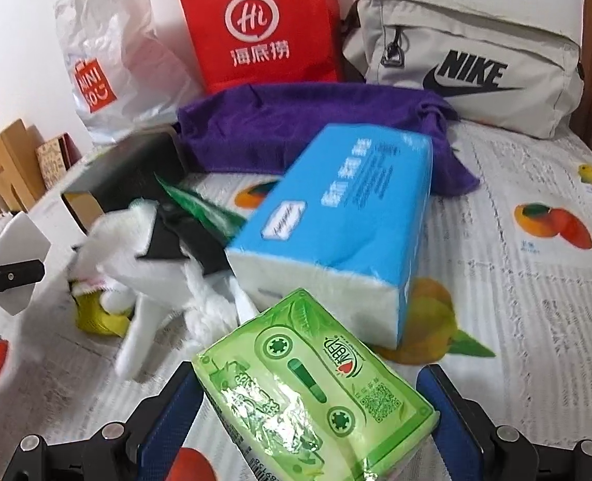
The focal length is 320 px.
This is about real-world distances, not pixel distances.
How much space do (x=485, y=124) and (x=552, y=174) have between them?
0.438ft

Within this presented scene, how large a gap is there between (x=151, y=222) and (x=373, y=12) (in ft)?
1.31

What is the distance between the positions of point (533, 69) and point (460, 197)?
0.27 meters

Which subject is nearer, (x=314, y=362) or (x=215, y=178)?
(x=314, y=362)

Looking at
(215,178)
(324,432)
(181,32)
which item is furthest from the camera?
(181,32)

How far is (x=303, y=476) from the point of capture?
73 mm

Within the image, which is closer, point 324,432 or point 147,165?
point 324,432

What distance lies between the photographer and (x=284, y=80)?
46.5 cm

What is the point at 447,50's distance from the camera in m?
0.33

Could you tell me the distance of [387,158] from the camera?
0.19 metres

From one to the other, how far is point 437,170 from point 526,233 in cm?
9.0

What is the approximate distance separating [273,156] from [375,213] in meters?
0.17

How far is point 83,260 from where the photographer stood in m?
0.20

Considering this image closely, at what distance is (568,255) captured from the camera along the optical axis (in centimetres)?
18.4

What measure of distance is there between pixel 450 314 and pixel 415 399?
0.321 ft

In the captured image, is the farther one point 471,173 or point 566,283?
point 471,173

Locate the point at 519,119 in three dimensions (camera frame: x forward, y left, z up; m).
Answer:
(0.338, -0.300, 0.179)

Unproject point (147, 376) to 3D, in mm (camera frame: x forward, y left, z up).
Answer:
(166, 92, -80)

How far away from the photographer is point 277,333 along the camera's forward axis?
0.11 m

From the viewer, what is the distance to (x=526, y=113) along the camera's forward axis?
12.88 inches

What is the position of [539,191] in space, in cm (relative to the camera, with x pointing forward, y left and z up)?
(24.6, -23.9, 5.8)

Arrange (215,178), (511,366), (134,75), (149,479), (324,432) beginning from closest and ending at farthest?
(149,479), (324,432), (511,366), (215,178), (134,75)

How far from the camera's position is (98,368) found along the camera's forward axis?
17.4 centimetres
